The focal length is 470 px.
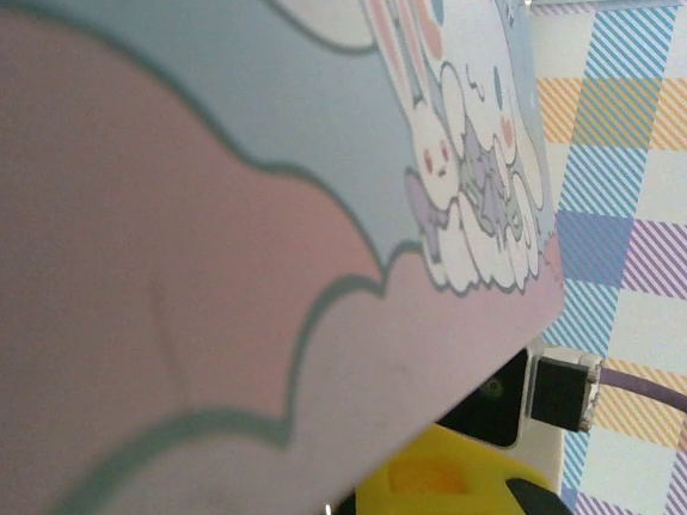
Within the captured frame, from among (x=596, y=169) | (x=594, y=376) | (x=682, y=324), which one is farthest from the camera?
(x=596, y=169)

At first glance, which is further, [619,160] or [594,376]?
[619,160]

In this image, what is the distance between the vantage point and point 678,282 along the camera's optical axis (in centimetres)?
57.4

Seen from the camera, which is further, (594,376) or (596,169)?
(596,169)

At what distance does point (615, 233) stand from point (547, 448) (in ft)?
1.70

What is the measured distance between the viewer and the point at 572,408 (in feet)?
0.54

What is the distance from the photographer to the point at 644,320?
1.928 ft

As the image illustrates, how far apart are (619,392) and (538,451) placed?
0.51 meters

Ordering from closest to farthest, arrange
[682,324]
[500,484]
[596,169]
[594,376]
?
1. [500,484]
2. [594,376]
3. [682,324]
4. [596,169]

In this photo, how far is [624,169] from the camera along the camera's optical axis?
23.77 inches

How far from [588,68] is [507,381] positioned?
0.60m

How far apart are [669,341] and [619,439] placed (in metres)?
0.14

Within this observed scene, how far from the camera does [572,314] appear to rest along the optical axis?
2.040ft

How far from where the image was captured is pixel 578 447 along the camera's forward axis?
611 mm

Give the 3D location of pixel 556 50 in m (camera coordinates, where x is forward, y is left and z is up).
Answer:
(0.644, -0.290, 0.283)

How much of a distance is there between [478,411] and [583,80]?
60.2 centimetres

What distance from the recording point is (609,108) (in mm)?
614

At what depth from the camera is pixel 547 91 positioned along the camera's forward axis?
0.65 m

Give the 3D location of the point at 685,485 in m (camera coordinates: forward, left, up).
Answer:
(0.564, -0.400, -0.267)

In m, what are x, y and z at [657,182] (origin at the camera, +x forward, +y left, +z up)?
(0.588, -0.388, 0.093)

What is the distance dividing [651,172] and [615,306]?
0.565 feet

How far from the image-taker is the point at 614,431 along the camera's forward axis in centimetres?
59.5
